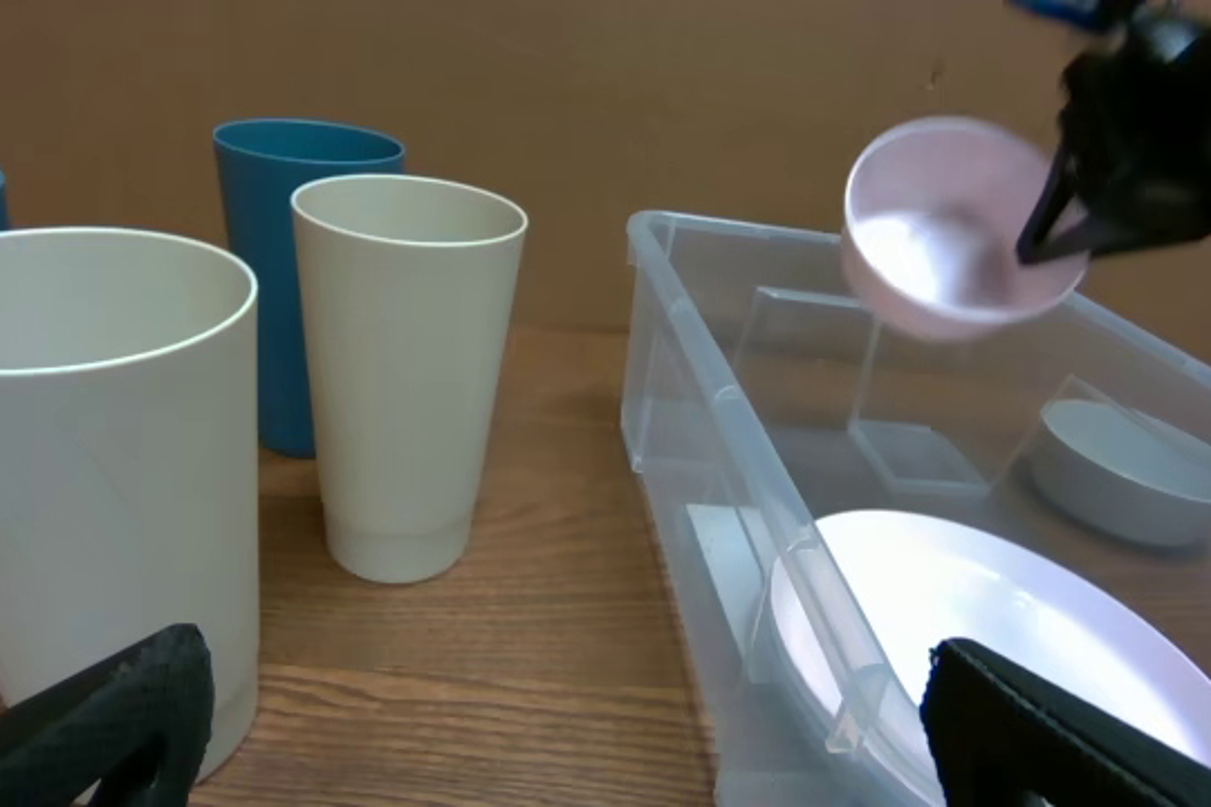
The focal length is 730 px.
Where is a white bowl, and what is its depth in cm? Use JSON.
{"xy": [1133, 474], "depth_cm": 38.9}
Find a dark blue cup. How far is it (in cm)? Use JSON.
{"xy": [270, 160], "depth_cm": 31.3}
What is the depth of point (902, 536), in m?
0.368
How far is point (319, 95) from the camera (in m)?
0.525
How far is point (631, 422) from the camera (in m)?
0.454
